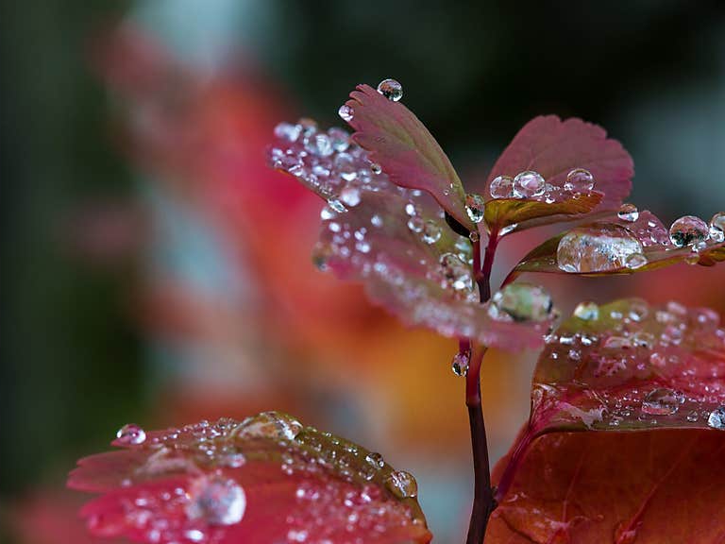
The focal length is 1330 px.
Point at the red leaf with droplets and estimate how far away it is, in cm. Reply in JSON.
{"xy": [249, 491], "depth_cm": 7.5}
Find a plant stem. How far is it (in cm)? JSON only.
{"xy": [478, 455], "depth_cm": 7.9}
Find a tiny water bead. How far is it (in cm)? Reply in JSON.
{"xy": [597, 248], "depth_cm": 7.9}
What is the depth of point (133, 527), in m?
0.071
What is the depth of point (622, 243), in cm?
8.0
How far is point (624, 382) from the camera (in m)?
0.086
